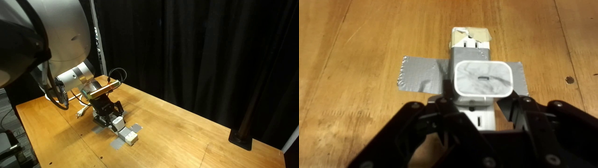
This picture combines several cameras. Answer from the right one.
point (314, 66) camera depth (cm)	21.7
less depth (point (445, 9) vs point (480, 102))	point (480, 102)
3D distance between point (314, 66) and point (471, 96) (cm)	20.8
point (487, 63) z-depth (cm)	13.8
